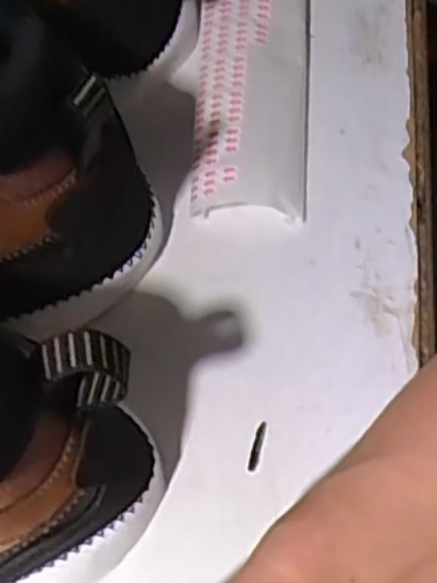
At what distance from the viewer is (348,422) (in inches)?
13.01

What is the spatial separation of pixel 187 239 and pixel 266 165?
0.168ft

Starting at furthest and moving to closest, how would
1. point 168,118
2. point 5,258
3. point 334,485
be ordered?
point 168,118, point 5,258, point 334,485

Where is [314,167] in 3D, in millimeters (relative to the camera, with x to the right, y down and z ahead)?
(47, -60, 380)

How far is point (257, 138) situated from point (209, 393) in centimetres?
12.6

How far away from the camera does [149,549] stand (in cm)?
32.0

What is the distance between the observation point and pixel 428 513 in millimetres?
268

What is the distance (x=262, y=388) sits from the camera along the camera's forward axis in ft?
1.117

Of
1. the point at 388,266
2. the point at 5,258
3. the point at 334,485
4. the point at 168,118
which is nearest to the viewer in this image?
the point at 334,485

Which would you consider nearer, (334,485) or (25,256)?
(334,485)

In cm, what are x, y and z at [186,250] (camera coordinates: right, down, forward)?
(-1.5, -1.9, 37.4)

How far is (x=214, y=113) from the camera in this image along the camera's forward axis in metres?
0.390

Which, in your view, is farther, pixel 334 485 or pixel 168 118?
pixel 168 118

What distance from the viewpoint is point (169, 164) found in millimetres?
392

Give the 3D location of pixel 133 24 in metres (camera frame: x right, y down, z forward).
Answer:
(-0.041, -0.129, 0.389)

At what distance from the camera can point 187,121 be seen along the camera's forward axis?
1.322 feet

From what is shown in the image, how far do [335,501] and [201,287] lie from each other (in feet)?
0.445

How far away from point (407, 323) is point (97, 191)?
0.147 meters

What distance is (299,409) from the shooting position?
33.6cm

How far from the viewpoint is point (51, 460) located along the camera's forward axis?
23.9 centimetres

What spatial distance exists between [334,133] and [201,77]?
74 mm

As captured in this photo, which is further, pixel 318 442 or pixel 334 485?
pixel 318 442

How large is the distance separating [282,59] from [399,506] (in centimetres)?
24.3
